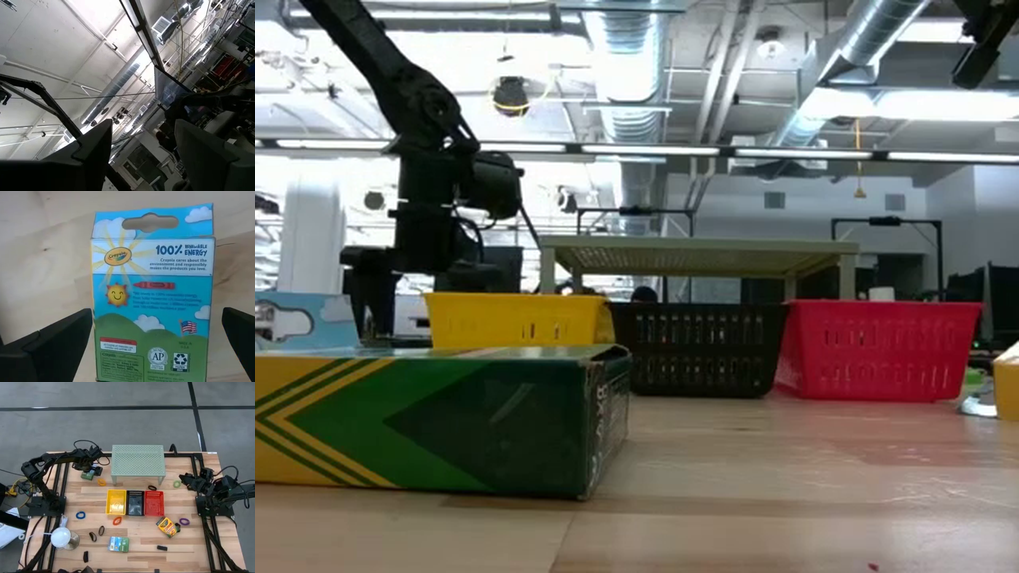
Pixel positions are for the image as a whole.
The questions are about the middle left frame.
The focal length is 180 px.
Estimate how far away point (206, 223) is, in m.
0.09
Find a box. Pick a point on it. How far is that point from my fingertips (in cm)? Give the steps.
Where the fingertips would meet: pixel (159, 315), depth ~ 11.0 cm
Box: pixel (153, 293), depth ~ 9.5 cm
Ahead = object depth - fingertip depth = 9.5 - 11.0 = -1.5 cm
Right of the fingertips ~ -0.5 cm
Down from the fingertips ~ -1.4 cm
Total distance = sqrt(ahead**2 + right**2 + down**2) = sqrt((-1.5)**2 + (-0.5)**2 + (-1.4)**2) = 2.1 cm
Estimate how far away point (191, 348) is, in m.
0.10
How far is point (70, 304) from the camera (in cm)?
15.4
